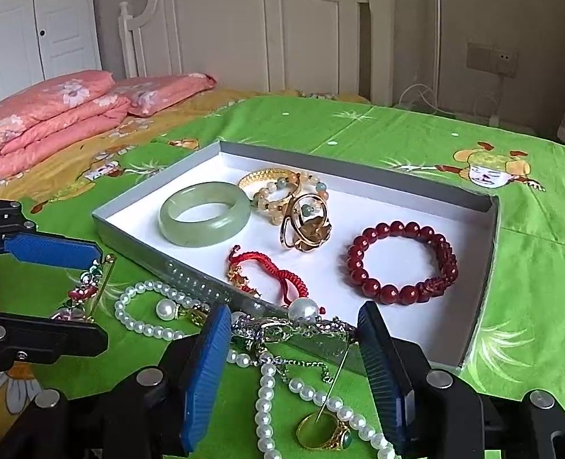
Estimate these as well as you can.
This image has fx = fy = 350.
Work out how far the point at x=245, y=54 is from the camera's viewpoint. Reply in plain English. Relative to the camera, the point at x=245, y=54 sits at a depth of 139.4 centimetres.
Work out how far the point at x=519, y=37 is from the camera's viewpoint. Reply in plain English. Relative to the camera, the point at x=519, y=37 sits at a depth of 82.2 centimetres.
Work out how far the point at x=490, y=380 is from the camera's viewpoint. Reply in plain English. Relative to the camera, the point at x=490, y=380 sits at a depth of 15.3 centimetres.
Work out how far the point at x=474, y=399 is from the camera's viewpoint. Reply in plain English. Relative to the camera, the point at x=474, y=399 sits at a depth of 6.7 centimetres.
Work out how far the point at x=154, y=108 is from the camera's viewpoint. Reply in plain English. Relative to the camera, the point at x=154, y=108 sits at a depth of 133.3 centimetres.
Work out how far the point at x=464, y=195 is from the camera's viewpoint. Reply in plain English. Relative to the camera, the point at x=464, y=195 sits at a depth of 25.7 centimetres.
